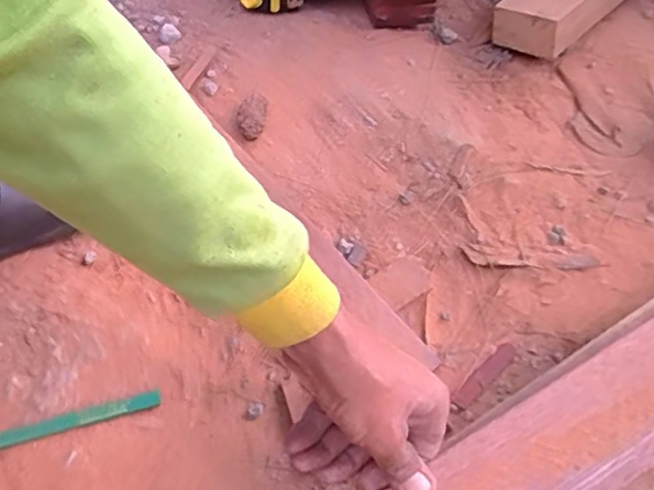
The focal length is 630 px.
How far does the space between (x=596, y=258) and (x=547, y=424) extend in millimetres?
201

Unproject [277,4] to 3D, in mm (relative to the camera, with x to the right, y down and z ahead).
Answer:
(-53, -255, 646)

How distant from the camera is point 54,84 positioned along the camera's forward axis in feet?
0.748

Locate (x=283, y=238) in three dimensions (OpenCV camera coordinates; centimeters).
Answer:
(-2.3, -0.4, 31.0)

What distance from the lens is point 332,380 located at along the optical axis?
34.6 cm

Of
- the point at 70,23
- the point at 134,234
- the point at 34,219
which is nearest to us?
the point at 70,23

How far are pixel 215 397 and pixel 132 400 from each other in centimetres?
6.2

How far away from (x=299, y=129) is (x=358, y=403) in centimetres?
32.2

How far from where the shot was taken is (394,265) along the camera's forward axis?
543 mm

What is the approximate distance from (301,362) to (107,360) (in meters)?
0.205

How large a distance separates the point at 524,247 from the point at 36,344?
1.336 feet

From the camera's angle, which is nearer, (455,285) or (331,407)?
(331,407)

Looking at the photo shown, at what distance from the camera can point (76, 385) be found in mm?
465

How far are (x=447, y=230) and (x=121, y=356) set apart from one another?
0.957 ft

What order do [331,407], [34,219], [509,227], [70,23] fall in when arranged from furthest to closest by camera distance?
[509,227]
[34,219]
[331,407]
[70,23]

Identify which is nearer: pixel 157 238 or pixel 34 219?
pixel 157 238

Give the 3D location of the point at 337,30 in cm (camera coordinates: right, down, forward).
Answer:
(1.0, -23.1, 66.4)

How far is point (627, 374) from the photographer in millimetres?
436

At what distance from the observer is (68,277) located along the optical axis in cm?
50.8

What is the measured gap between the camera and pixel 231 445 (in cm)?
46.5

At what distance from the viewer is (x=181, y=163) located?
26.4 cm

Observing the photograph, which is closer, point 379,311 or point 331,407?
point 331,407

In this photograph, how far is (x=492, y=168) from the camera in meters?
0.601
